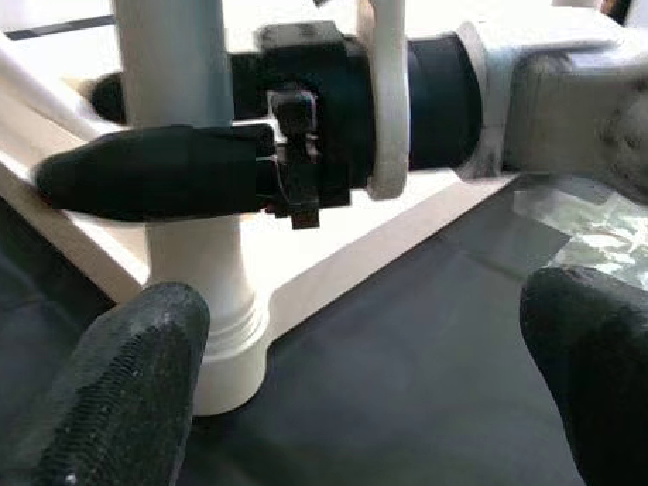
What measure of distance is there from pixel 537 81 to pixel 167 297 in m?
0.138

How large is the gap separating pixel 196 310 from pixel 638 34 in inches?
6.29

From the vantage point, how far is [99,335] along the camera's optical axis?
7.7cm

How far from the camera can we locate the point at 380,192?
186 mm

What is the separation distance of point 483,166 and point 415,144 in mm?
27

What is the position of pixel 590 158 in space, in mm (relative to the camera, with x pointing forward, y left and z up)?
(181, -85, 27)

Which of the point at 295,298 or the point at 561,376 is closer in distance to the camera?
the point at 561,376

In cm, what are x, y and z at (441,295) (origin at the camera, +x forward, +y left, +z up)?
(31.6, -6.4, -2.9)

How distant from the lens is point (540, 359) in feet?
0.315

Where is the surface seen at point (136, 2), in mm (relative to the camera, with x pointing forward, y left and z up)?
(168, 56, 72)

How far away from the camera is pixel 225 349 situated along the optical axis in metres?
0.228

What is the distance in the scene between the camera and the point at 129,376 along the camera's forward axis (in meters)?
0.070

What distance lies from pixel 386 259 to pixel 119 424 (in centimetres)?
28.0

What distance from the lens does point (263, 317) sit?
245mm

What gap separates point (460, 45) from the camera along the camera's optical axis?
18.5 centimetres

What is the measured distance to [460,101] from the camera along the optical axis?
0.182 meters

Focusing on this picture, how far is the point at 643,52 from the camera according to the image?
0.534 feet

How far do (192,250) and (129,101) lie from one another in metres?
0.055

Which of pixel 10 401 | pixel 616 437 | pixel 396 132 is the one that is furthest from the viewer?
pixel 10 401

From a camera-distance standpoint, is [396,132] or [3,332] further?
[3,332]

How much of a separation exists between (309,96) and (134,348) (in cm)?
11.1

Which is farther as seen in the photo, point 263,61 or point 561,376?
point 263,61

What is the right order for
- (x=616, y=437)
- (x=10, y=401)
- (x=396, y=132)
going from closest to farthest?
(x=616, y=437), (x=396, y=132), (x=10, y=401)
